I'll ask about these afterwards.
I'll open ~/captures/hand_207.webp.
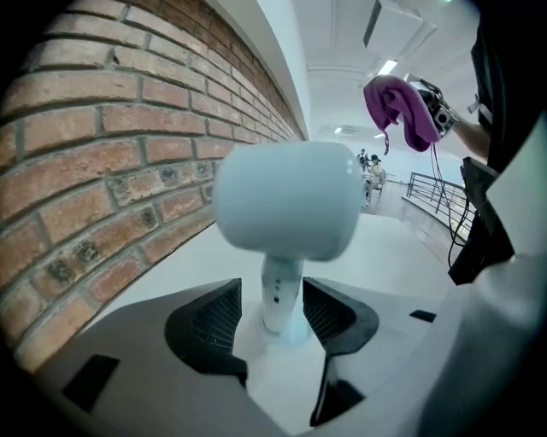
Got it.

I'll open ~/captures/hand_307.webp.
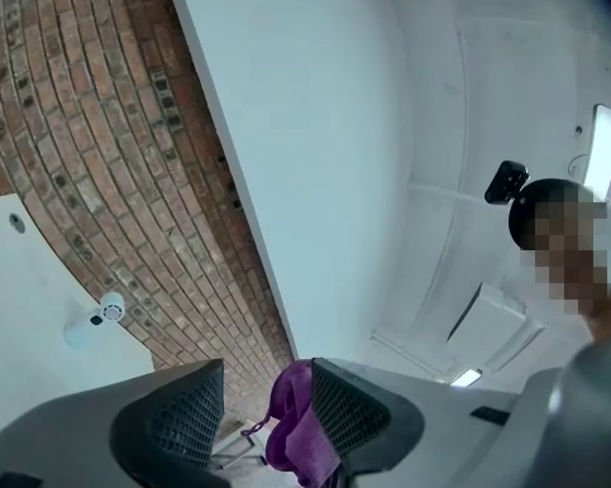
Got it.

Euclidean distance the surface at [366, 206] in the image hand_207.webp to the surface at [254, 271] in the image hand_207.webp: 323 centimetres
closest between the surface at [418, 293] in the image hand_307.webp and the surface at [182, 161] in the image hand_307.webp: the surface at [182, 161] in the image hand_307.webp
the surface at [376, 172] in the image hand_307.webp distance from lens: 125 centimetres
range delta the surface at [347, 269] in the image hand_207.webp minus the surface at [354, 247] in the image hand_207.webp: -5 centimetres
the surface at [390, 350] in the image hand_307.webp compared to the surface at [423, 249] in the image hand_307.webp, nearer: the surface at [423, 249] in the image hand_307.webp
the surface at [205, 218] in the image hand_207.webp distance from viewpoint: 33 centimetres
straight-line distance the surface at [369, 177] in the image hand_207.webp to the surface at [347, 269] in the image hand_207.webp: 297 centimetres
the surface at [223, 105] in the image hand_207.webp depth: 31 centimetres
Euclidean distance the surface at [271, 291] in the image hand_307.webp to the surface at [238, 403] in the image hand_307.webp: 115 centimetres
